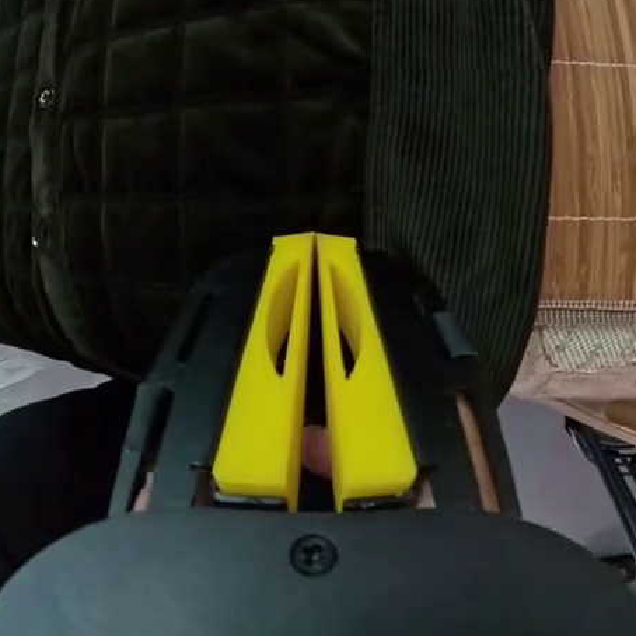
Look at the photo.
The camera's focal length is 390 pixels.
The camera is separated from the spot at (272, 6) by 0.144 meters.
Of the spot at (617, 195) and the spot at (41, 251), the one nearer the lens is the spot at (617, 195).
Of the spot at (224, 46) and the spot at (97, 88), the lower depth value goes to the spot at (224, 46).
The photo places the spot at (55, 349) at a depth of 0.285 meters.
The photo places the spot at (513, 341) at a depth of 0.153 meters.
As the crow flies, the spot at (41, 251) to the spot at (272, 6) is 0.215 meters.
